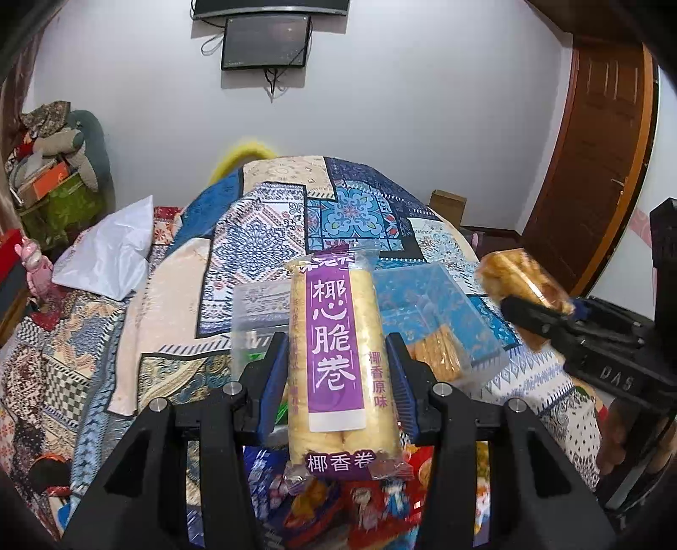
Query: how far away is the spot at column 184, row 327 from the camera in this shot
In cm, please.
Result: Somewhere near 29.3cm.
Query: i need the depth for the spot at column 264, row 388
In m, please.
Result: It's about 0.077m away.
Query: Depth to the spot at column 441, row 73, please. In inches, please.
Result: Somewhere near 40.7in.
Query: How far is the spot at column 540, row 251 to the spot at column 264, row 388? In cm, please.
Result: About 226.4cm apart.
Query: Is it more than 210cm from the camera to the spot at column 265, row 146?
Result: No.
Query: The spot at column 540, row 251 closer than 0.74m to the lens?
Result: No.
